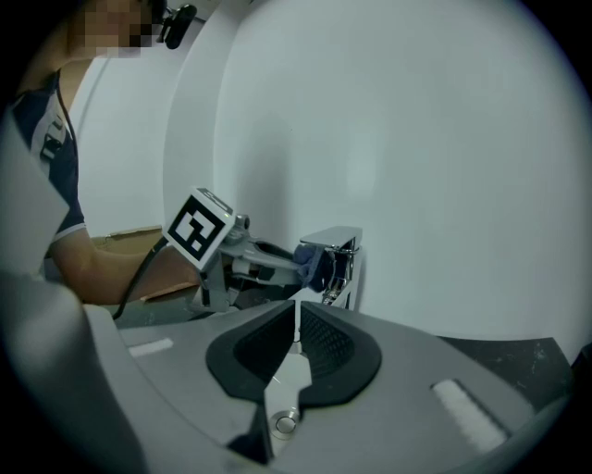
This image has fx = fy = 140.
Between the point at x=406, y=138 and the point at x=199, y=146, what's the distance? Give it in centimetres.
63.7 centimetres
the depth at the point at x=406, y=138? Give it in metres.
0.150 metres
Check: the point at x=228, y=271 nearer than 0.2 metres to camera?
yes
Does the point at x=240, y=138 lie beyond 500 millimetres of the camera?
no
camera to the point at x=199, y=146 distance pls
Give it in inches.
16.7 inches
